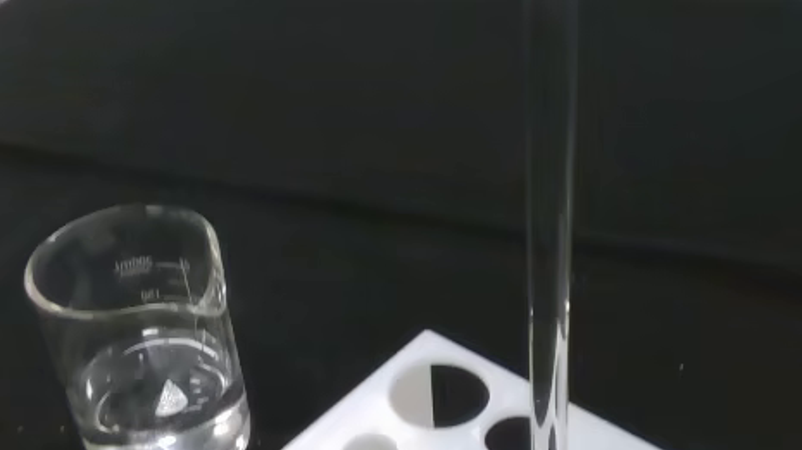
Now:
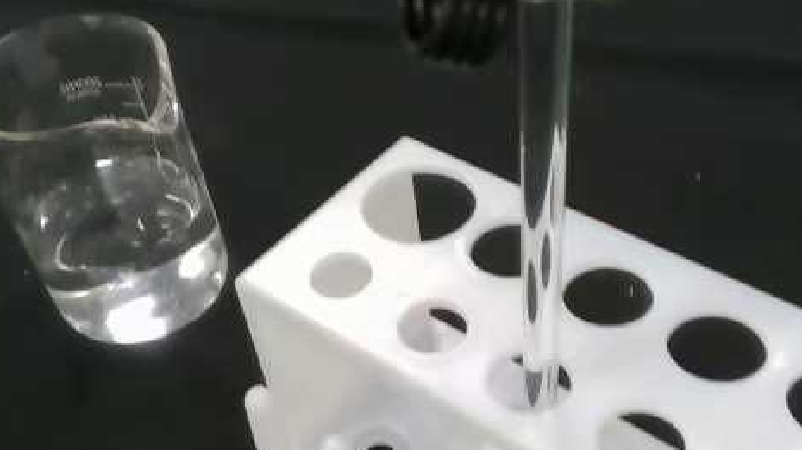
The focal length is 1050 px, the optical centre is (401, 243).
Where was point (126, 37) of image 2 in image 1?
[184, 226]
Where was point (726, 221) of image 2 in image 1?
[708, 411]
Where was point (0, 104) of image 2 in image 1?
[66, 281]
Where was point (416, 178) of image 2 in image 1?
[435, 368]
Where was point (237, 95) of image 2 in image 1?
[262, 268]
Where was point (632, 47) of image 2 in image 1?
[623, 243]
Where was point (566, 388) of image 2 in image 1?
out of view
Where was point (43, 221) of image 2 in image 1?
[89, 384]
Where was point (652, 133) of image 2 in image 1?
[641, 324]
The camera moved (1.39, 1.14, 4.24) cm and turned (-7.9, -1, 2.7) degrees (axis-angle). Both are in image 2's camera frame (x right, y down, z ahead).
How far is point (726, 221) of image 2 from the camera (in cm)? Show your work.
Same point in image 1: (708, 411)
Lens distortion: small
With the camera's turn undone = (708, 411) rotated by (7.9, 1, -2.7) degrees = (729, 250)
Disparity in y = 250 − 221 = 29 px
Pixels from centre = 250 − 243 = 7 px
Depth = (focal length × move down − pixels from centre × move ahead) / disparity = (1050 × 1.14 − 7 × 4.24) / 29 = (1197 − 29.68) / 29 = 1167.32 / 29 = 40.3 cm
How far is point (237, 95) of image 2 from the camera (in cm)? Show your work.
Same point in image 1: (262, 268)
Lens distortion: small
With the camera's turn undone = (262, 268) rotated by (7.9, 1, -2.7) degrees = (278, 129)
Disparity in x = 278 − 237 = 41 px
Pixels from centre = 278 − 401 = -123 px
Depth = (focal length × move right − pixels from centre × move ahead) / disparity = (1050 × 1.39 − (-123) × 4.24) / 41 = (1459.5 − (-521.52)) / 41 = 1981.02 / 41 = 48.3 cm
